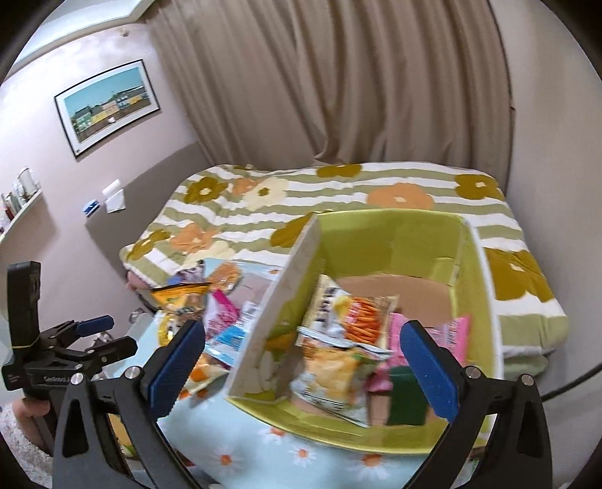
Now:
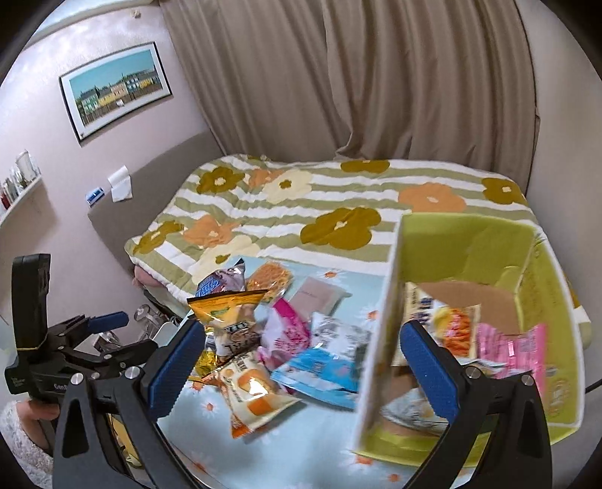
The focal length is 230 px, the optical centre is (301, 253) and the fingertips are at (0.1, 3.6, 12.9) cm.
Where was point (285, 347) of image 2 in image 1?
[218, 326]
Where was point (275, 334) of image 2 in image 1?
[211, 316]
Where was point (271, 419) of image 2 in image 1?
[206, 386]
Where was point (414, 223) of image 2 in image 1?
[329, 220]
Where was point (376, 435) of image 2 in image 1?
[280, 406]
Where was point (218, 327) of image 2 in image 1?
[171, 310]
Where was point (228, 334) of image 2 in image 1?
[178, 316]
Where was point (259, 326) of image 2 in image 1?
[203, 311]
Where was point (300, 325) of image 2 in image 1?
[234, 311]
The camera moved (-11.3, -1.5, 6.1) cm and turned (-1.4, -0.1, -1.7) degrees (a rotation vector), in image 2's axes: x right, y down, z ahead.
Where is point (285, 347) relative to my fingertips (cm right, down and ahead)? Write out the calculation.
Same point in image 1: (218, 326)
Lens distortion: too large to triangulate
Estimated depth ≈ 26.9 cm
Right of the camera ≈ -2.0 cm
Down from the camera ≈ 11.6 cm
Offset = (right, down, depth) - fingertips = (-2.0, 11.6, 26.9) - (0.1, 3.6, 12.9) = (-2.1, 8.0, 14.0) cm
Between the fingers? no
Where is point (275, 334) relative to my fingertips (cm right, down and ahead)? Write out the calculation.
Same point in image 1: (211, 316)
Lens distortion: too large to triangulate
Estimated depth ≈ 27.7 cm
Right of the camera ≈ -3.4 cm
Down from the camera ≈ 10.2 cm
Offset = (right, down, depth) - fingertips = (-3.4, 10.2, 27.7) - (0.1, 3.6, 12.9) = (-3.5, 6.6, 14.8) cm
Between the fingers? no
